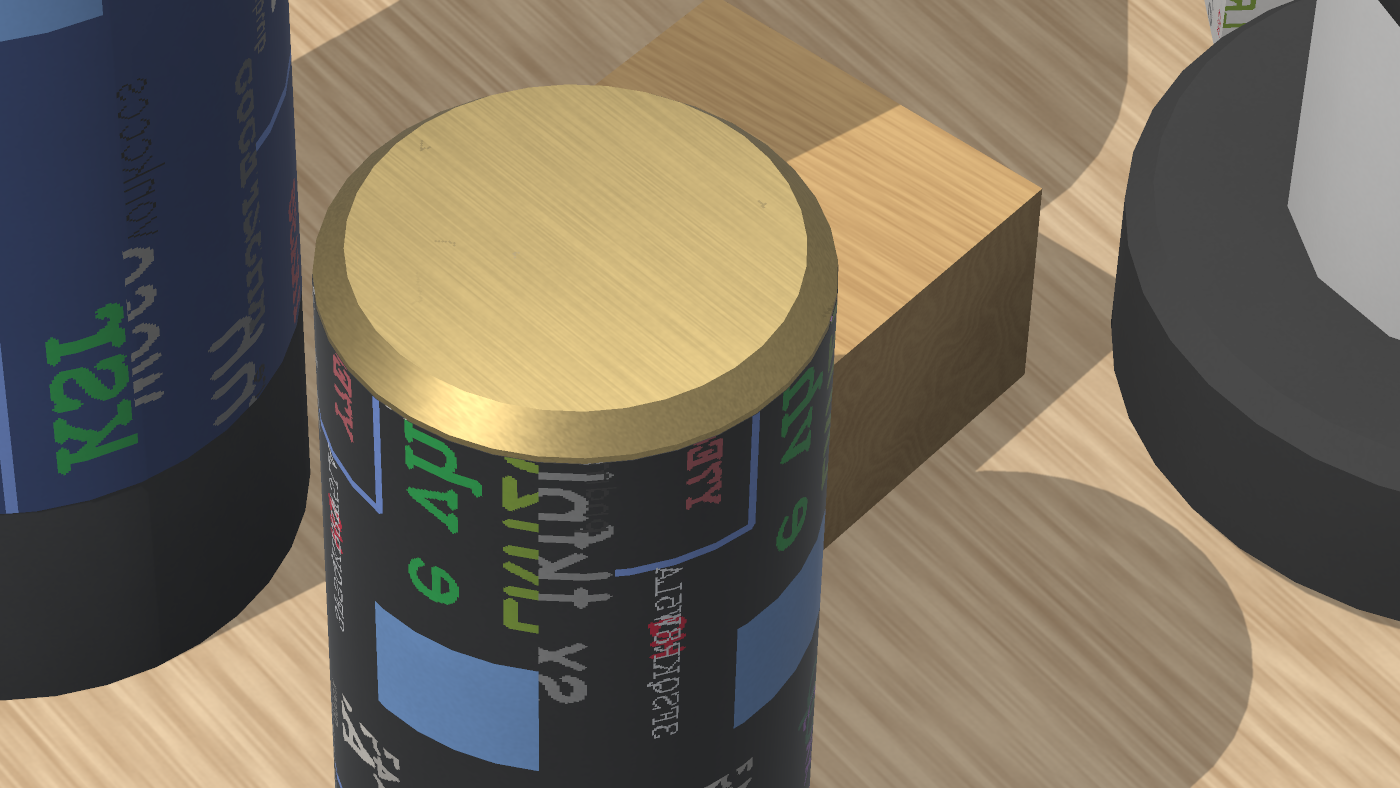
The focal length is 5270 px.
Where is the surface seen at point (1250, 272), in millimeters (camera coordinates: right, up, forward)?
(82, 18, 781)

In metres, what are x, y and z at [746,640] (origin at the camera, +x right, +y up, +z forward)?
(0.006, -0.032, 0.677)

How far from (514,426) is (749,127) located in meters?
0.162

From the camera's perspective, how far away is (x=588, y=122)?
67.4 centimetres

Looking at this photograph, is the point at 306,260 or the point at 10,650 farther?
the point at 306,260

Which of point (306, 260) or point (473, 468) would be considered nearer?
point (473, 468)

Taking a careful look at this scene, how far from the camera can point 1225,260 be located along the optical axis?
30.82 inches

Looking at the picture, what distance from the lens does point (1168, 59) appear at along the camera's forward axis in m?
0.864

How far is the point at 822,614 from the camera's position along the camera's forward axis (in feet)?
2.558

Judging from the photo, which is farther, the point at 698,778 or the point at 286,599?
the point at 286,599

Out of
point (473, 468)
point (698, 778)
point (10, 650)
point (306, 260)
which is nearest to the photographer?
point (473, 468)

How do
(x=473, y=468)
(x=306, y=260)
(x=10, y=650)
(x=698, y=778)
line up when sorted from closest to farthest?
1. (x=473, y=468)
2. (x=698, y=778)
3. (x=10, y=650)
4. (x=306, y=260)

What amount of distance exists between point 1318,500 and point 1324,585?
0.056ft

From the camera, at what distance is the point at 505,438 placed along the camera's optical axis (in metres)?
0.640

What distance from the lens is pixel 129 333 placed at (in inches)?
28.31

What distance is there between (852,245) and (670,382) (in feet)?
0.451

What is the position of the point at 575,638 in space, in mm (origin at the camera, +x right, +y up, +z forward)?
(-16, -31, 663)

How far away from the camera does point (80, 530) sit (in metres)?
0.742

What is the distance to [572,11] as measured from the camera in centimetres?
86.9

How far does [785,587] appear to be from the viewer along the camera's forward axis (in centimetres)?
67.9

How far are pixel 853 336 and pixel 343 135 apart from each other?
121 mm

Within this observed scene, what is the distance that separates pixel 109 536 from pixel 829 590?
110mm

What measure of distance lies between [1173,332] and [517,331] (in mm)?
158
